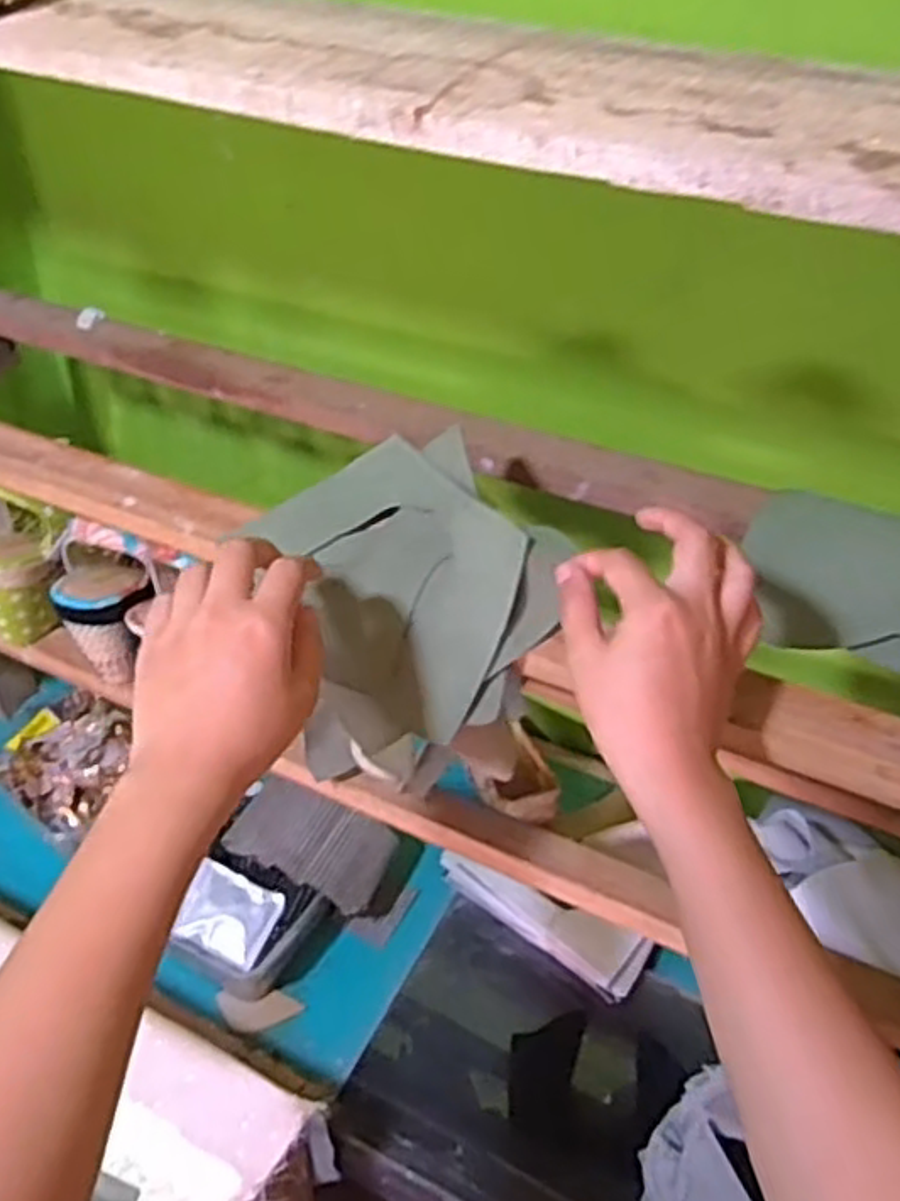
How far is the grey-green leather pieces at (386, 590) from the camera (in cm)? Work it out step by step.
Edges: (402, 438), (402, 791)
Actual size ≈ 19.5 cm
Size in pixels = 791 - 438 = 353 px
Focal length ≈ 1000 px
Depth = focal length · actual size / size in pixels = 1000 · 19.5 / 353 = 55.2 cm
